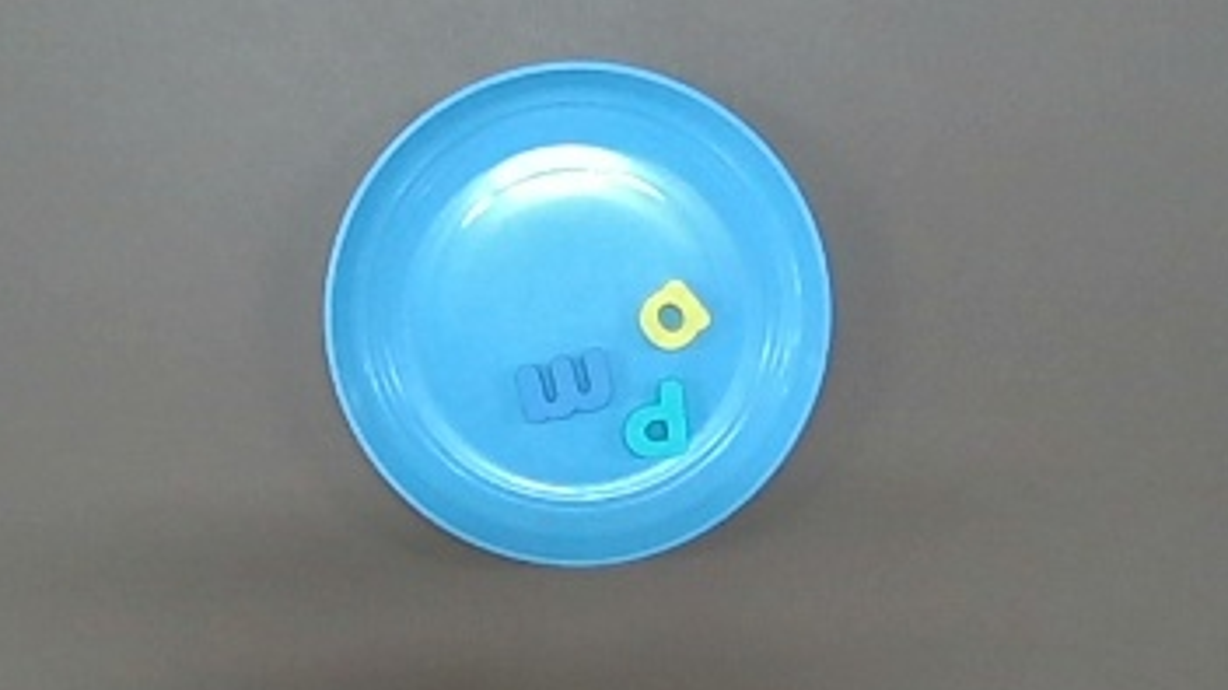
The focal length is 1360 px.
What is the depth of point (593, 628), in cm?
56.9
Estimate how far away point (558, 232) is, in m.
0.544
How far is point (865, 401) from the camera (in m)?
0.560
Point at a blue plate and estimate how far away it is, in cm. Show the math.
Location: (453, 225)
Endpoints: (327, 315), (830, 315)
Size in pixels = 830 - 327 = 503 px
Real size: about 19.7 cm
Depth = focal length * real size / size in pixels = 1360 * 19.7 / 503 = 53.3 cm
